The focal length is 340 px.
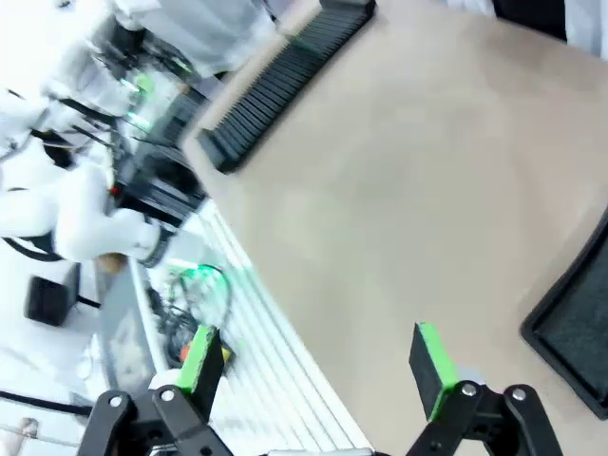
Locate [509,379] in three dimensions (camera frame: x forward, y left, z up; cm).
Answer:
(28.0, -20.6, -14.6)

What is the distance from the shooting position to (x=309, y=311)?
1.522ft

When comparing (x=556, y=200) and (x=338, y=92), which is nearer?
(x=556, y=200)

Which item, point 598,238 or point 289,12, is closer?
point 598,238

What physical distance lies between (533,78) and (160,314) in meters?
1.03

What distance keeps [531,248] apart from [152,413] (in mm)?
371

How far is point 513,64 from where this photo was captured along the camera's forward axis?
0.39 meters

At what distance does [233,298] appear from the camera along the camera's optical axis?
0.79 meters

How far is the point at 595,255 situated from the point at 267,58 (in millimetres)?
786

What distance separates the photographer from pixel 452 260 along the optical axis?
0.37 metres

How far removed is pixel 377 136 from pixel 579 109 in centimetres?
30.1

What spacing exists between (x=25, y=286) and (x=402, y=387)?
3027mm

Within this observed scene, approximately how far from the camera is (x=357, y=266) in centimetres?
44.2

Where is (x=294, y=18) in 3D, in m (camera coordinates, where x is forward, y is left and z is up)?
(0.792, 0.030, 0.584)

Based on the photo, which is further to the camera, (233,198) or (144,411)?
(233,198)

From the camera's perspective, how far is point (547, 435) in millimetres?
66

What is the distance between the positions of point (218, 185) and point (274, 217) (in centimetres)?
20.5

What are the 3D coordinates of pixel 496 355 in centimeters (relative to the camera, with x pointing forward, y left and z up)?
(29.9, -19.7, -12.4)

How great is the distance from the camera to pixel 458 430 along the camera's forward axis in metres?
0.07

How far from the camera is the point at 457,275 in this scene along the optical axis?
1.174 ft

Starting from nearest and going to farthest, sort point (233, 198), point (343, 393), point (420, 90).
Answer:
1. point (343, 393)
2. point (420, 90)
3. point (233, 198)

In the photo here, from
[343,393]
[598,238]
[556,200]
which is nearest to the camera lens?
[598,238]

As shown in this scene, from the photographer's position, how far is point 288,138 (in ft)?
2.03
